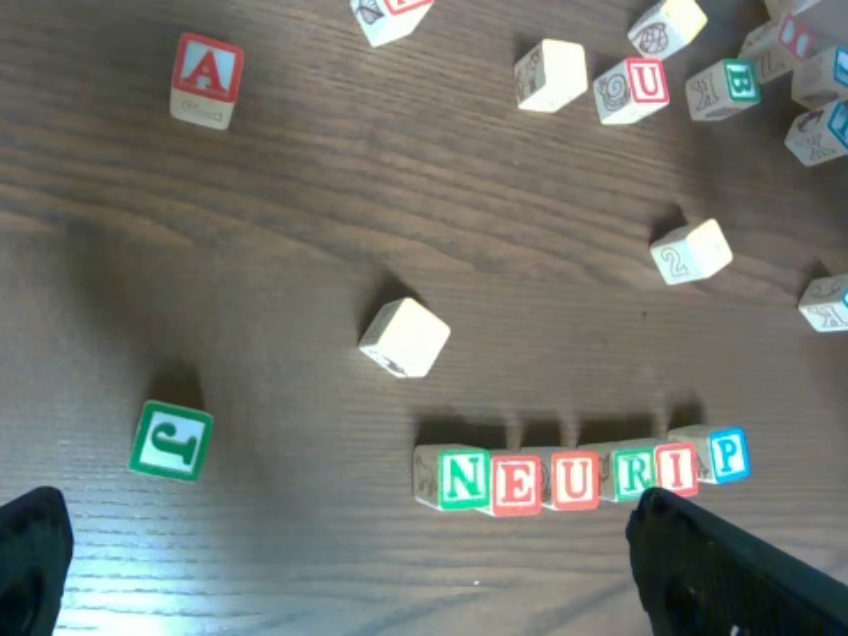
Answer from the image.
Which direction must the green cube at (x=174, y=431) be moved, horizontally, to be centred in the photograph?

right

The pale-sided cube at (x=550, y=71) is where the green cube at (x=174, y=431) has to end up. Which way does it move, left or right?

right

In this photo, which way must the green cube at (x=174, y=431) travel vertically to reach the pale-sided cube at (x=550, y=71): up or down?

up

